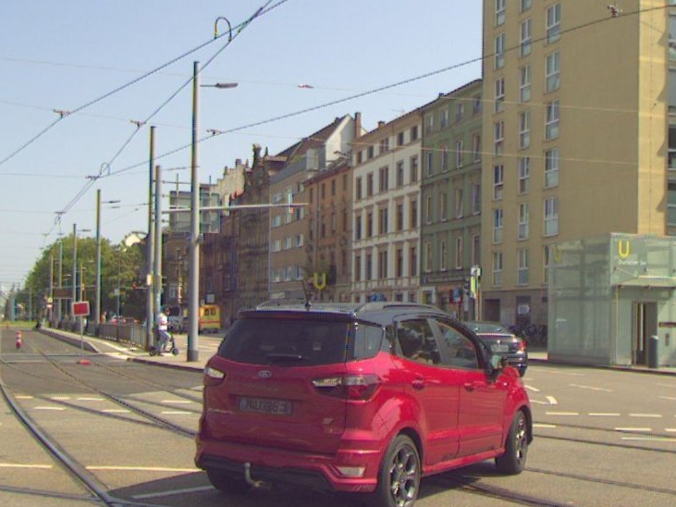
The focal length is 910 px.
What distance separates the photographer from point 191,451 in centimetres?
648

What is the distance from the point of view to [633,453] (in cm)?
1011

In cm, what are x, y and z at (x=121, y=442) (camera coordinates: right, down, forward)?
(-245, 206, 1007)

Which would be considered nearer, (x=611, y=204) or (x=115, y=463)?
(x=115, y=463)

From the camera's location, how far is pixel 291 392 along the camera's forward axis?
6.28 metres

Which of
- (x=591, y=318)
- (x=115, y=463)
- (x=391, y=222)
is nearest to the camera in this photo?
(x=115, y=463)

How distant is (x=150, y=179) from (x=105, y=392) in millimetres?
22734

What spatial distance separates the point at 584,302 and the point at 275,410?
26.9 meters

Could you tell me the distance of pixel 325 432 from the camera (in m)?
6.26

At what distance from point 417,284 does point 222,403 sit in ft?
209

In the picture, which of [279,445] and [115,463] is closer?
[279,445]

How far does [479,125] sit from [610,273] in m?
31.9

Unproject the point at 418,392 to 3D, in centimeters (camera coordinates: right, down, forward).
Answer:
(64, 109, 741)

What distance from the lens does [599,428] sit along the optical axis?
40.4ft

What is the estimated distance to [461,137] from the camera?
2524 inches

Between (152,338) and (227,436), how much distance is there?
1137 inches

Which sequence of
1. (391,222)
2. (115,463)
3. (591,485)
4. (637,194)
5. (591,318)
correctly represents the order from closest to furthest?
(591,485) < (115,463) < (591,318) < (637,194) < (391,222)

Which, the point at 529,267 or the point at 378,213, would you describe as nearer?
the point at 529,267

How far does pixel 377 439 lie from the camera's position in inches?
270

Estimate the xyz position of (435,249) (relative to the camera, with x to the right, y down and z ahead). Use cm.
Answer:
(702, -26, 6746)

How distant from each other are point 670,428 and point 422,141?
5826 centimetres

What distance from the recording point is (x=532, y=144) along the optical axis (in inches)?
2192

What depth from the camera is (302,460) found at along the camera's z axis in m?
6.07
